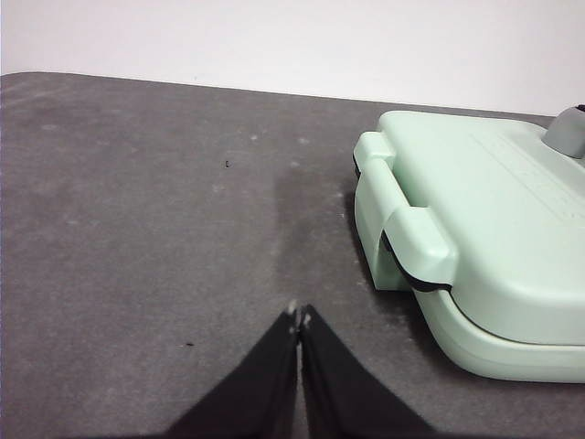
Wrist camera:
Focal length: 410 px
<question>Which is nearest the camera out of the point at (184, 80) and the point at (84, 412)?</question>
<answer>the point at (84, 412)</answer>
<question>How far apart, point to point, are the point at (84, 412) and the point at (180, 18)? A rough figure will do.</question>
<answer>58cm</answer>
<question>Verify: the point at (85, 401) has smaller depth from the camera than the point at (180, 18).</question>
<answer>yes</answer>
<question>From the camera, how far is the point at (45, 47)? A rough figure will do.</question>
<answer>64cm</answer>
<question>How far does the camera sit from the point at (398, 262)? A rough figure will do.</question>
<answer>25cm</answer>
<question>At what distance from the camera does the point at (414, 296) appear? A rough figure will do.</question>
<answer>31cm</answer>
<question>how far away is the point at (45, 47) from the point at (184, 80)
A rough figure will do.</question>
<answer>21cm</answer>
